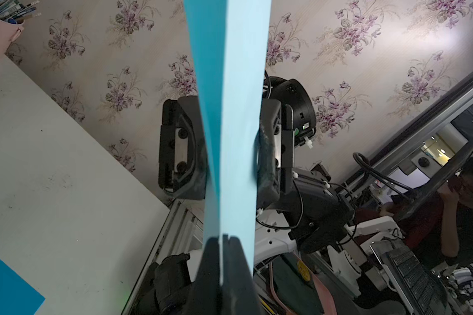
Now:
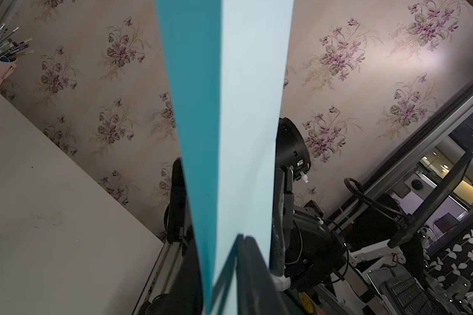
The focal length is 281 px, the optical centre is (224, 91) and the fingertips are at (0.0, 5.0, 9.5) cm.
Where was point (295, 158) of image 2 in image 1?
[301, 120]
